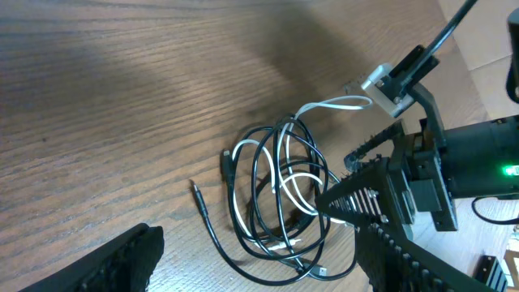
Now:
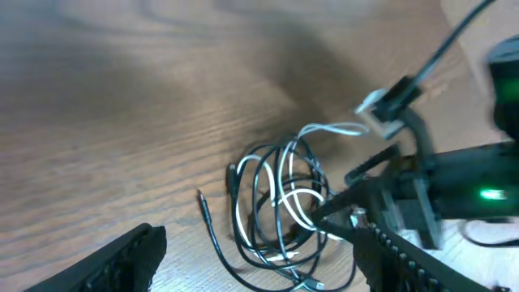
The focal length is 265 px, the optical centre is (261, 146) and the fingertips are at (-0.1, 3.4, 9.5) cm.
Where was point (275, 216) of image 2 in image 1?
[276, 203]
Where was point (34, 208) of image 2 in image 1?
[1, 211]
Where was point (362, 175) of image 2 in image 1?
[364, 156]
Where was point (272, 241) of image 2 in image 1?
[272, 230]
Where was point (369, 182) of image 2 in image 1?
[380, 162]
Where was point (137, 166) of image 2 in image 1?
[120, 157]
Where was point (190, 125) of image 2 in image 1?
[176, 109]
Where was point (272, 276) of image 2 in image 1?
[273, 265]
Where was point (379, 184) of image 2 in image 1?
[391, 165]
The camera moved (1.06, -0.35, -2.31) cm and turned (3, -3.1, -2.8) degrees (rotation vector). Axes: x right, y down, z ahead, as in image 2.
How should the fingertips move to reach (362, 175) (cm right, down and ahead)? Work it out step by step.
Same point in image 1: (364, 156)
Lens distortion: small
Corrected for the turn = (364, 156) rotated by (-3, 3.1, 2.8) degrees = (380, 176)
Parallax in x = 380 − 362 = 18 px
Pixels from centre = 380 − 261 = 119 px
Depth = (focal length × move right − pixels from centre × move ahead) ÷ parallax = (265 × 1.06 − 119 × (-2.31)) ÷ 18 = (280.9 − (-274.89)) ÷ 18 = 555.79 ÷ 18 = 30.9 cm
Right of the camera = (x − centre x) × depth ÷ focal length = (362 − 261) × 30.9 ÷ 265 = 11.8 cm
Down from the camera = (y − centre y) × depth ÷ focal length = (175 − 146) × 30.9 ÷ 265 = 3.4 cm
Offset = (right, down, depth) − fingertips = (11.8, 3.4, 30.9) − (-0.1, 3.4, 9.5) = (11.9, 0.0, 21.4) cm
Between the fingers? no
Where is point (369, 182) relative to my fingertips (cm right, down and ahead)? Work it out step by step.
Same point in image 1: (380, 162)
Lens distortion: small
Corrected for the turn = (380, 162) rotated by (-3, 3.1, 2.8) degrees = (397, 183)
Parallax in x = 397 − 369 = 28 px
Pixels from centre = 397 − 261 = 136 px
Depth = (focal length × move right − pixels from centre × move ahead) ÷ parallax = (265 × 1.06 − 136 × (-2.31)) ÷ 28 = (280.9 − (-314.16)) ÷ 28 = 595.06 ÷ 28 = 21.3 cm
Right of the camera = (x − centre x) × depth ÷ focal length = (369 − 261) × 21.3 ÷ 265 = 8.7 cm
Down from the camera = (y − centre y) × depth ÷ focal length = (182 − 146) × 21.3 ÷ 265 = 2.9 cm
Offset = (right, down, depth) − fingertips = (8.7, 2.9, 21.3) − (-0.1, 3.4, 9.5) = (8.8, -0.5, 11.8) cm
Between the fingers? no
